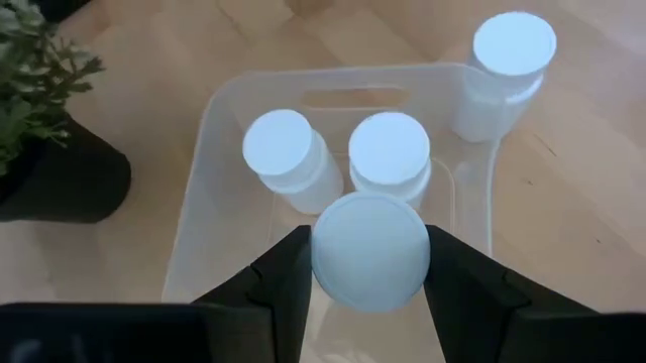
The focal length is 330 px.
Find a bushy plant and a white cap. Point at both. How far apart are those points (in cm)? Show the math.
Bushy plant: pixel (45, 65), depth ≈ 14.5 cm
White cap: pixel (370, 246), depth ≈ 9.4 cm
Gap in the image plane ≈ 15.6 cm
Depth gap = 14.5 − 9.4 = 5.1 cm
Straight-line distance = √(gap in the image plane² + depth gap²) = √(15.6² + 5.1²) = 16.4 cm
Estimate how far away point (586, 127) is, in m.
0.197
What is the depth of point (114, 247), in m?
0.245
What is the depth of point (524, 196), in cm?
19.3
